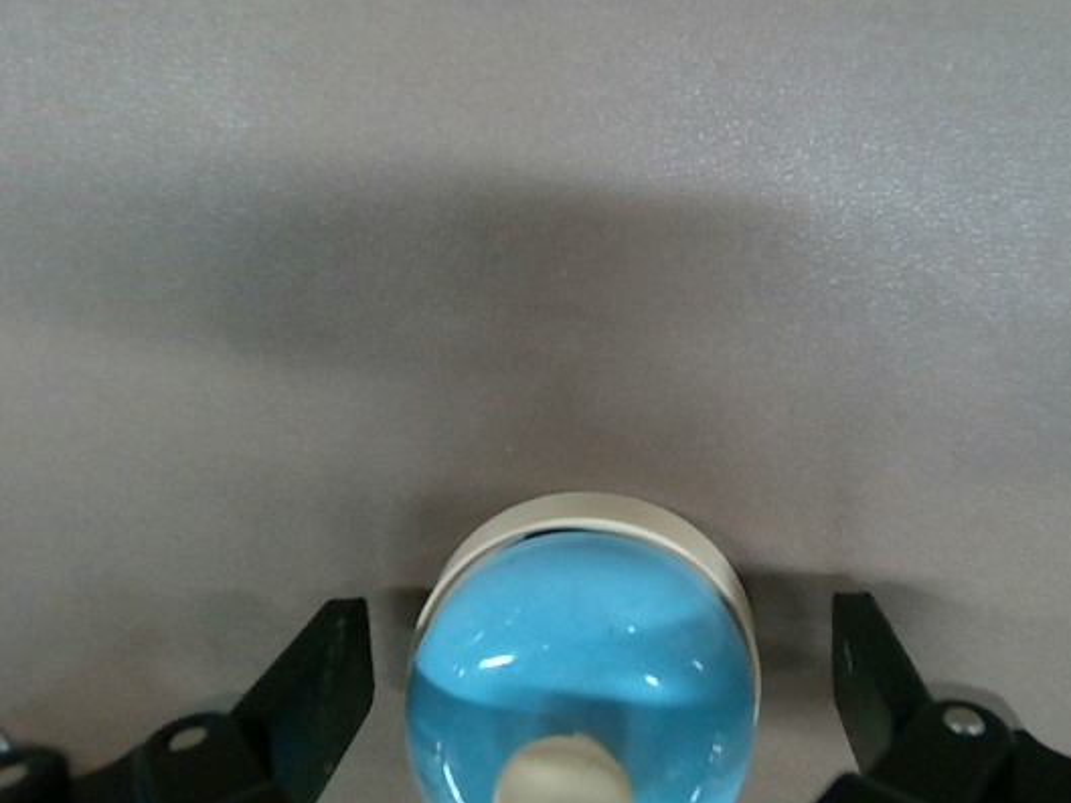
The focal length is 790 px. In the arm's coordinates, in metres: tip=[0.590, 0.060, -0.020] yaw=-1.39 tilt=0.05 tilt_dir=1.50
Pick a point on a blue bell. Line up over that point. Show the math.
Blue bell: pixel (584, 676)
Going straight down, the gripper lands at: (600, 609)
Gap right in the image ≈ 0.002 m
Gap up in the image ≈ 0.011 m, ignoring height (the point only appears below the landing spot because of the viewpoint)
Image right, in the arm's axes = (cos(yaw), sin(yaw)) = (cos(-1.39), sin(-1.39)) = (0.180, -0.984)
Image up, in the arm's axes = (-sin(yaw), cos(yaw)) = (0.984, 0.180)
Move = gap right × image right + gap up × image up = 0.002 × (0.180, -0.984) + 0.011 × (0.984, 0.180) = (0.011, 0.000) m
Target = tip + move = (0.590, 0.060) + (0.011, 0.000) = (0.601, 0.060) m
Distance to move = √(0.011² + 0.000²) = 0.011 m
Lined up before moving (within 0.02 m)? 0.011 < 0.02, so yes
